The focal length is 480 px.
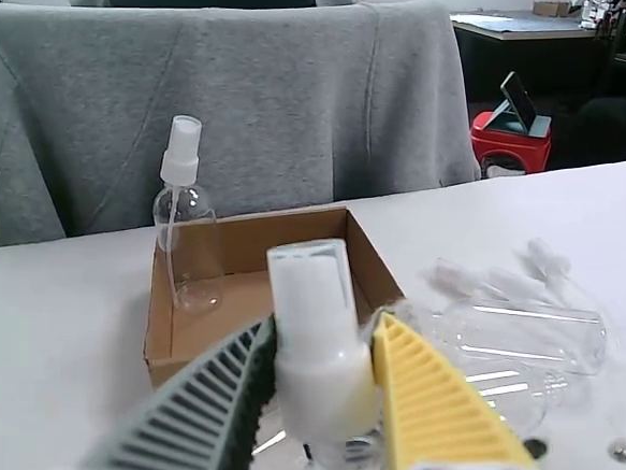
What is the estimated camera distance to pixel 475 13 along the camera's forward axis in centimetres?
197.9

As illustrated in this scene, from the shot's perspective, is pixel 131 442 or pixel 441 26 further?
pixel 441 26

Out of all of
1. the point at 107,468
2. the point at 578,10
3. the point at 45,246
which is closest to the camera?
the point at 107,468

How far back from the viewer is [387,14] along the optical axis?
1.590ft

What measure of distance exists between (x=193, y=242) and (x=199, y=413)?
270 mm

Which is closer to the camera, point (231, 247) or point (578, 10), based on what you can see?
point (231, 247)

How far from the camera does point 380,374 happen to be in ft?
0.376

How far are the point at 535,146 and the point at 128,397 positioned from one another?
130.9 cm

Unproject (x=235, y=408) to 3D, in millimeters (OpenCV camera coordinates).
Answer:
(-15, 34, 95)

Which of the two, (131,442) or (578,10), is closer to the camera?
(131,442)

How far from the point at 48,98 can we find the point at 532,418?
46.1cm

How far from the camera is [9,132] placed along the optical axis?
438mm

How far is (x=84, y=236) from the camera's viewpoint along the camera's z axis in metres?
0.503

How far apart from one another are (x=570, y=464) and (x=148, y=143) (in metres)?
0.421

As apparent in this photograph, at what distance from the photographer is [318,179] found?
0.517 m

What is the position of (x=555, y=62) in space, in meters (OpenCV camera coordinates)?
(0.882, -0.625, 1.763)

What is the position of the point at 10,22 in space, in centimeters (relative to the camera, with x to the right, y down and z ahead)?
(-25.6, -18.0, 40.9)

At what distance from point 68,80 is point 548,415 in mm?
459

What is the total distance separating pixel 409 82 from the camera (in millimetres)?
518

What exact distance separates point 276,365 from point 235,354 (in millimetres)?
13

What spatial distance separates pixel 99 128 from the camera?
1.514 ft

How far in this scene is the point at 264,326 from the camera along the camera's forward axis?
122 mm

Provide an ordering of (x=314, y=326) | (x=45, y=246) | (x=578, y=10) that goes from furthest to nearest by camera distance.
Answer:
(x=578, y=10) > (x=45, y=246) > (x=314, y=326)
